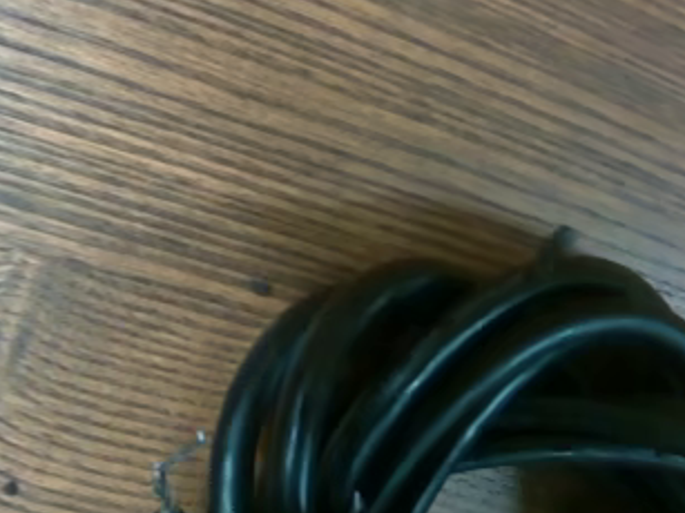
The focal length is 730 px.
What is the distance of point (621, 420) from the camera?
0.324 ft

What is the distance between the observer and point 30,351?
98 millimetres

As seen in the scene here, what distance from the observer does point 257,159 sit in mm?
103

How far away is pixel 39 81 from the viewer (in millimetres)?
94

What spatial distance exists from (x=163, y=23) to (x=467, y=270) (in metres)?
0.056

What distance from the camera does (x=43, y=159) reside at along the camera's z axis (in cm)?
9.5

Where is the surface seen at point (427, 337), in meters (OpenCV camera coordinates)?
(0.011, 0.011, 0.096)

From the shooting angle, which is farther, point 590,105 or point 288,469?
point 590,105

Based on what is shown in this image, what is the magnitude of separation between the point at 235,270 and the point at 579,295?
48 millimetres

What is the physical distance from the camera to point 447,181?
11.2 cm

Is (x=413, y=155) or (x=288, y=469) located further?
(x=413, y=155)

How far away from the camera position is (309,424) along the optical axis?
0.090 m

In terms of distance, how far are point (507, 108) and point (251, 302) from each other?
48 millimetres

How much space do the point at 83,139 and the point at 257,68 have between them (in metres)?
0.026

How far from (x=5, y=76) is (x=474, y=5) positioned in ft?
0.219

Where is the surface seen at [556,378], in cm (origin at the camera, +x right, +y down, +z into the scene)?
(3.0, 1.7, 10.6)

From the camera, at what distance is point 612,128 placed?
0.119 m

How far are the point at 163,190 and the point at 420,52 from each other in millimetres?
42

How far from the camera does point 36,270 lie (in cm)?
9.7

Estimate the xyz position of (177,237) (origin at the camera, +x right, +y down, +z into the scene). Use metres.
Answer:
(-0.024, -0.003, 0.102)
